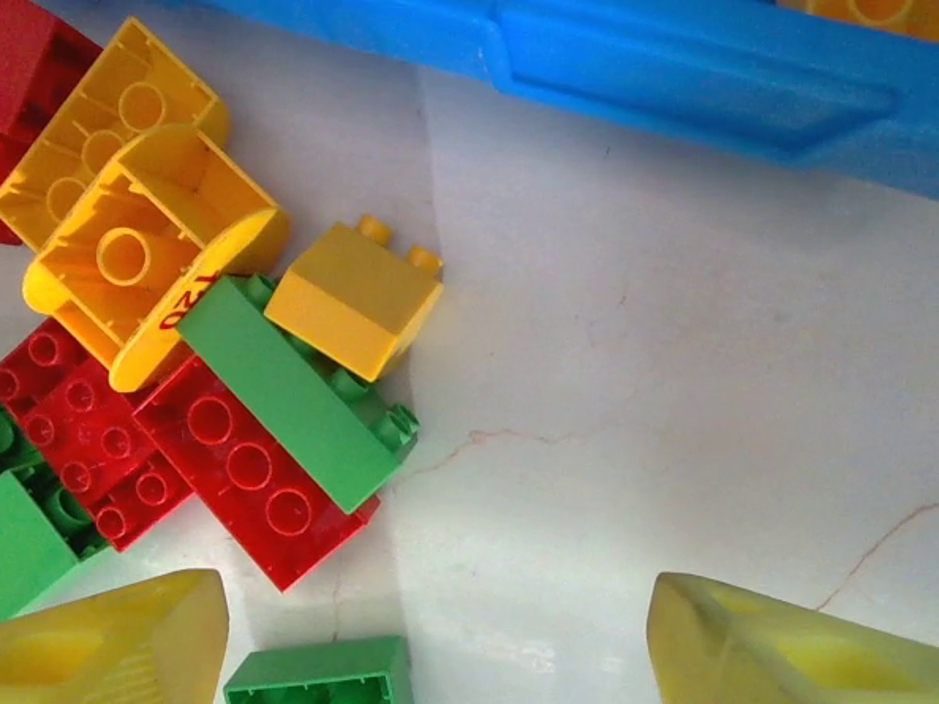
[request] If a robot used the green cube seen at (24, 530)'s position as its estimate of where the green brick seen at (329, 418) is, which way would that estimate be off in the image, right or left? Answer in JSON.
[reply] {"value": "left"}
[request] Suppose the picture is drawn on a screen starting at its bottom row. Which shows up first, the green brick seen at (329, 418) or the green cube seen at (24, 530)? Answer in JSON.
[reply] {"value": "the green cube"}
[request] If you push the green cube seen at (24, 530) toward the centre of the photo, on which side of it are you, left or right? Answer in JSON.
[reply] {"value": "left"}
